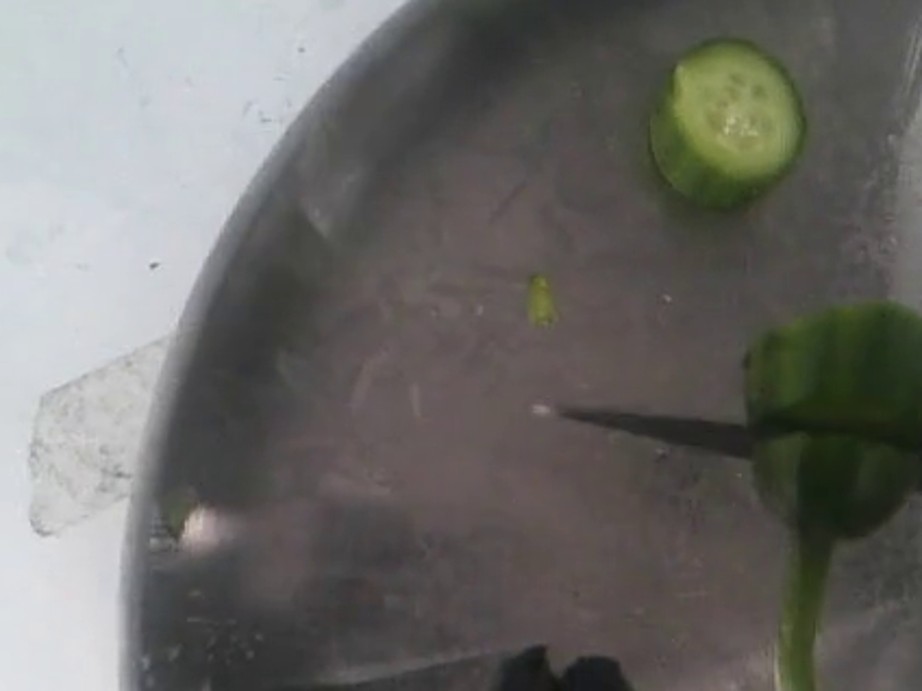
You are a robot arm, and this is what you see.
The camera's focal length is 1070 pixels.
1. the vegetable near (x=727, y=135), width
2.5 cm
